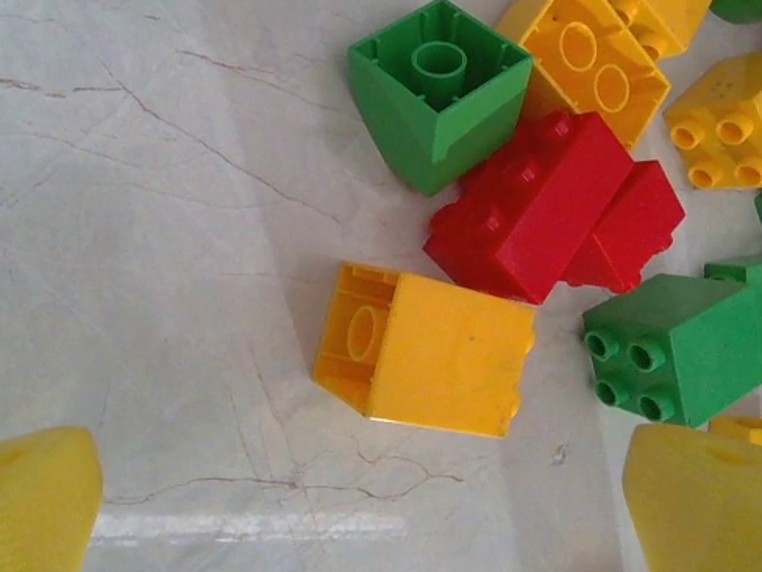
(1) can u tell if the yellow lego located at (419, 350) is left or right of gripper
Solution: right
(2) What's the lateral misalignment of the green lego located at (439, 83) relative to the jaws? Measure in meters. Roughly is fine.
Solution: 0.02 meters right
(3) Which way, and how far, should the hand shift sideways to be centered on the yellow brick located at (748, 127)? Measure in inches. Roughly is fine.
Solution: 5 inches right
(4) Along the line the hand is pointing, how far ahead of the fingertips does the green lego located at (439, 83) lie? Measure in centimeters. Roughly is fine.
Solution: around 8 centimeters
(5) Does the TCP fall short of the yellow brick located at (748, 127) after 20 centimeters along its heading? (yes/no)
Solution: no
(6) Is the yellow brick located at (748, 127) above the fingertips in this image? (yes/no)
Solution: yes
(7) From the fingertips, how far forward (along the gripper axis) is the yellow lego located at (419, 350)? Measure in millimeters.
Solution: around 38 millimeters
